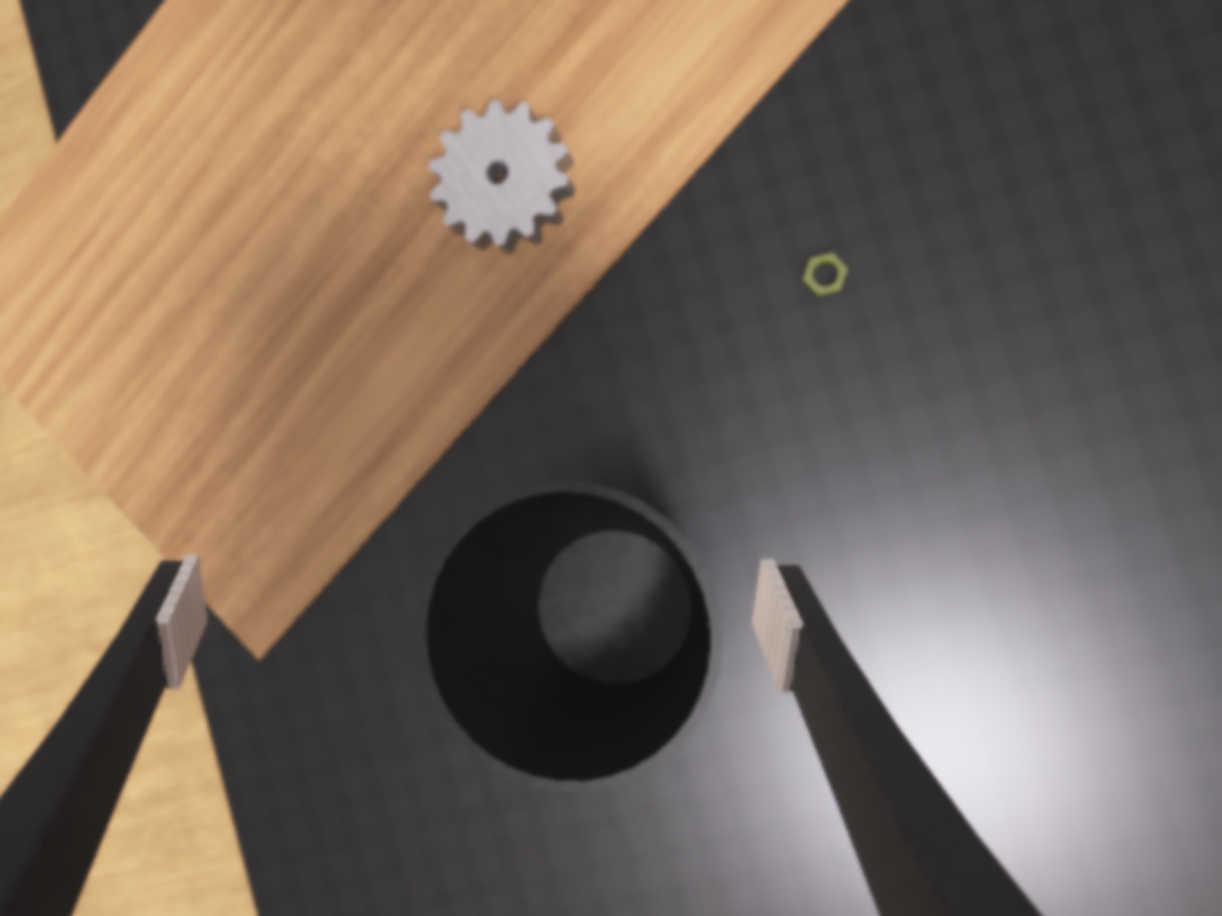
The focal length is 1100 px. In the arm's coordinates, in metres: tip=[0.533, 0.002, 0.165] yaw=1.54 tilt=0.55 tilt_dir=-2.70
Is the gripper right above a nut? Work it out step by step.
Nut: at (824, 262)
Spot straight below the gripper: (661, 540)
Error right in the image ≈ 0.051 m
Error up in the image ≈ 0.095 m
Image right, in the arm's axes = (cos(yaw), sin(yaw)) = (cos(1.54), sin(1.54)) = (0.031, 1.000)
Image up, in the arm's axes = (-sin(yaw), cos(yaw)) = (-1.000, 0.031)
Move = error right * image right + error up * image up = 0.051 * (0.031, 1.000) + 0.095 * (-1.000, 0.031) = (-0.093, 0.054) m
Goal = tip + move = (0.533, 0.002) + (-0.093, 0.054) = (0.440, 0.056) m
Length of the move = sqrt((-0.093)^2 + 0.054^2) = 0.108 m
Lined up (within 0.02 m)? 0.108 >= 0.02, so no
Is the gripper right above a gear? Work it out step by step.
Gear: at (491, 158)
Spot straight below the gripper: (661, 540)
Error right in the image ≈ -0.065 m
Error up in the image ≈ 0.135 m
Image right, in the arm's axes = (cos(yaw), sin(yaw)) = (cos(1.54), sin(1.54)) = (0.031, 1.000)
Image up, in the arm's axes = (-sin(yaw), cos(yaw)) = (-1.000, 0.031)
Move = error right * image right + error up * image up = -0.065 * (0.031, 1.000) + 0.135 * (-1.000, 0.031) = (-0.137, -0.061) m
Goal = tip + move = (0.533, 0.002) + (-0.137, -0.061) = (0.396, -0.059) m
Length of the move = sqrt((-0.137)^2 + (-0.061)^2) = 0.150 m
Lined up (within 0.02 m)? 0.150 >= 0.02, so no
